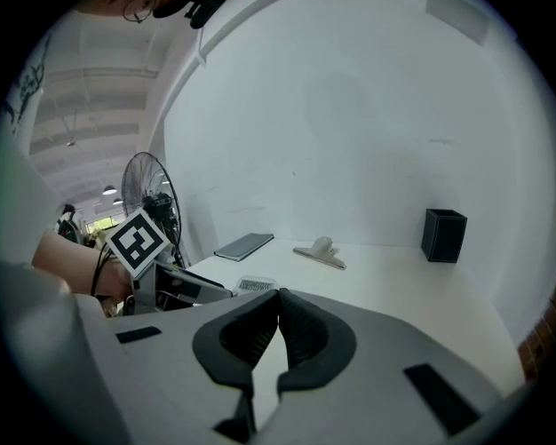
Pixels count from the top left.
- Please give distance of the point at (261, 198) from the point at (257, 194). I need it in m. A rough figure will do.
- My estimate is 0.03 meters.
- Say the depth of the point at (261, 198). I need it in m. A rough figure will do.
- Maybe 0.60 meters.
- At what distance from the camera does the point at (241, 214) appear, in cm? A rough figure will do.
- 71 centimeters from the camera.
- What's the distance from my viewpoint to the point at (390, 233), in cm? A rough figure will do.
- Somewhere near 35 centimeters.
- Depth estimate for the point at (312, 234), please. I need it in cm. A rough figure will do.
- Around 51 centimeters.
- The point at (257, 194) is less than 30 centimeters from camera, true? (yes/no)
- No.
